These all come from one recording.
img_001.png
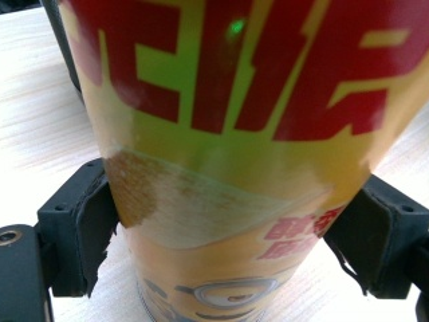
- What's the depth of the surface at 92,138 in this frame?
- 21.1 centimetres
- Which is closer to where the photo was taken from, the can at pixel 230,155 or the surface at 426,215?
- The can at pixel 230,155
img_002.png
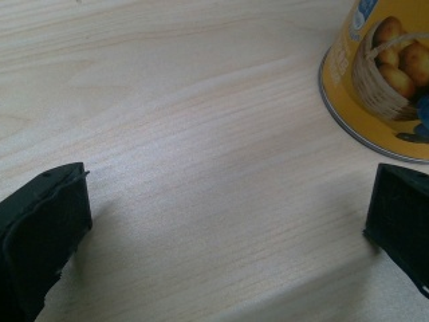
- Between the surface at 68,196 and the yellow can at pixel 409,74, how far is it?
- 10.2 centimetres
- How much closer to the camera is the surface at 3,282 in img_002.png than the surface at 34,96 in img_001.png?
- 18.7 centimetres
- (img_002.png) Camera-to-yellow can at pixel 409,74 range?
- 8.8 centimetres
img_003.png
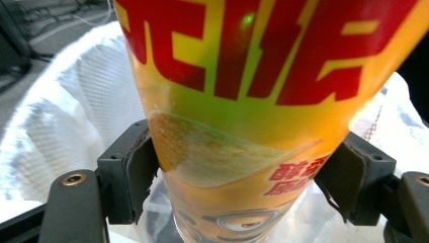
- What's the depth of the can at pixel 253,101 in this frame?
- 4.4 centimetres
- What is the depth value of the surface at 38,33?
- 156.3 centimetres
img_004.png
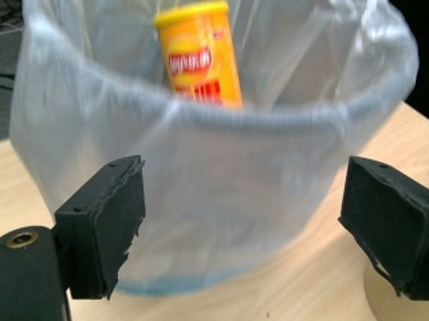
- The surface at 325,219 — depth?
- 40.2 centimetres
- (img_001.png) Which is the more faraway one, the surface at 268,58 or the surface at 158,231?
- The surface at 158,231
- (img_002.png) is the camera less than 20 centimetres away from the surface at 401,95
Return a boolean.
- True
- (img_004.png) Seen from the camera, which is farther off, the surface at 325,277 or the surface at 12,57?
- The surface at 12,57
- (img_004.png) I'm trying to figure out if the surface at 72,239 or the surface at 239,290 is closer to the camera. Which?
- The surface at 72,239
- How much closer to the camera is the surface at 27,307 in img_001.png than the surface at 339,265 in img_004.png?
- 31.9 centimetres
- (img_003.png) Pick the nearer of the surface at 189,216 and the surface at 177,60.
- The surface at 177,60
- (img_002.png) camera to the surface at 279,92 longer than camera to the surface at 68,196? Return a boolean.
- True
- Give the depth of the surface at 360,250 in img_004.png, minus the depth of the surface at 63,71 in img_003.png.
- 23.5 centimetres
